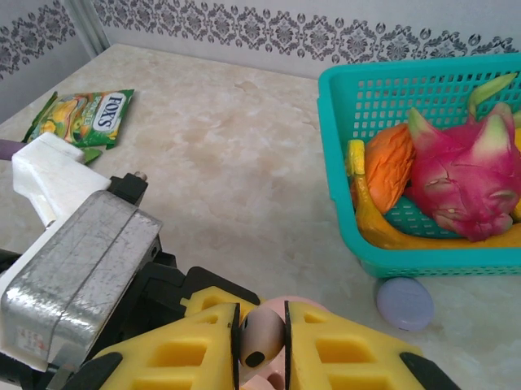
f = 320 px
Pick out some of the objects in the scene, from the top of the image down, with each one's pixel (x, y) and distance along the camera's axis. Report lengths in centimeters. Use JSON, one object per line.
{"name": "teal plastic basket", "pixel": [356, 101], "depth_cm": 40.1}
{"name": "green candy bag", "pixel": [86, 119], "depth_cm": 50.0}
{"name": "orange wrinkled fruit", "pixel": [390, 155], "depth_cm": 34.1}
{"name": "pink dragon fruit", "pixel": [466, 177], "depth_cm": 28.5}
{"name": "yellow banana", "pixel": [516, 214], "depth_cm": 33.4}
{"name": "yellow banana", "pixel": [372, 226], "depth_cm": 31.0}
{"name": "light purple round lid", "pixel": [405, 304], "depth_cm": 29.0}

